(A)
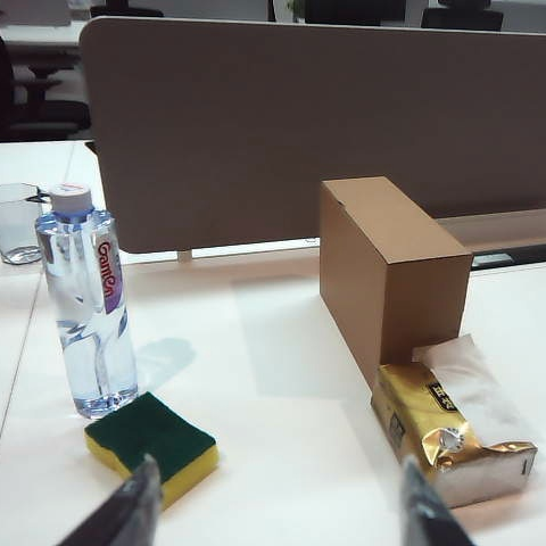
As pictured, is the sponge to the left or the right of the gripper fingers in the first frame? Left
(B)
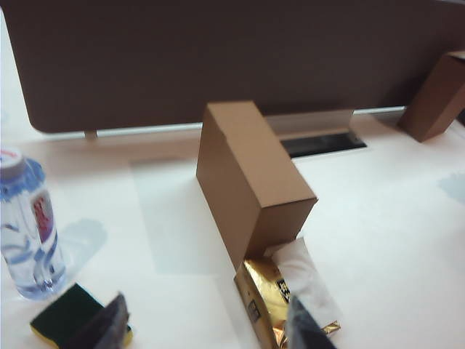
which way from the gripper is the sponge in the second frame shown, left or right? Left
